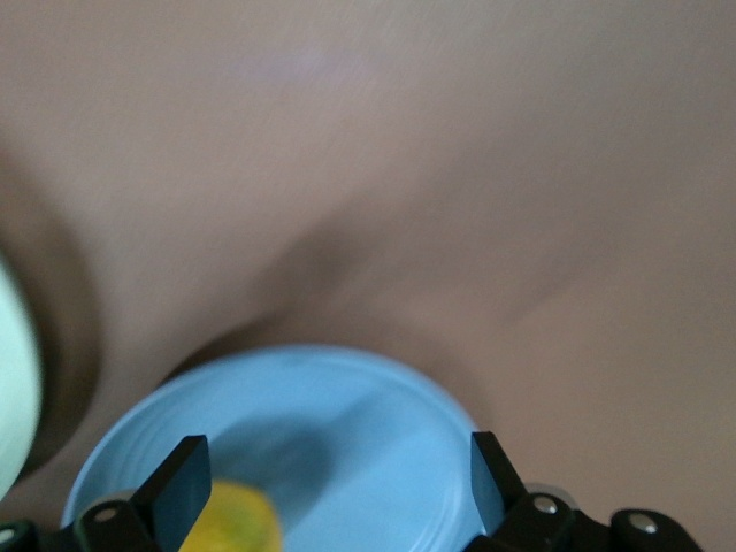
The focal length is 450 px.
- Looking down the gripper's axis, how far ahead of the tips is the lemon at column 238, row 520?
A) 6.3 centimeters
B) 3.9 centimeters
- B
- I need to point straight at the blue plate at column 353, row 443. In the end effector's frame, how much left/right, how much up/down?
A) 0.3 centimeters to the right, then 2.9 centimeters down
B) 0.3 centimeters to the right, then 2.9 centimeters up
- A
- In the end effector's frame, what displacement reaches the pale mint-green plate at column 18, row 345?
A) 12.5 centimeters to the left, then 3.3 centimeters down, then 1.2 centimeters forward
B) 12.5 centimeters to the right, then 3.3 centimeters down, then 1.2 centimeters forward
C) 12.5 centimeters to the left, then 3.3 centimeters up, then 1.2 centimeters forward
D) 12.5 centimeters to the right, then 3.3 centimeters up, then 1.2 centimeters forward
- C
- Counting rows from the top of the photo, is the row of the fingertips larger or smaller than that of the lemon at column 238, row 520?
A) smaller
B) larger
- A
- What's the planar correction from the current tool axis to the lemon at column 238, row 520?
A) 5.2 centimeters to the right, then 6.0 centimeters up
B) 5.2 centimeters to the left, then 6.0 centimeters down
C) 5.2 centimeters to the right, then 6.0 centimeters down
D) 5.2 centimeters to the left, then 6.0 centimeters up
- B
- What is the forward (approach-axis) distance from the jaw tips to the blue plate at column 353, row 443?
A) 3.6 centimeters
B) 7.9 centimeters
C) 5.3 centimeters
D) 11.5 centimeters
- C
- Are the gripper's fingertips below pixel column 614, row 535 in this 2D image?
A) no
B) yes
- A
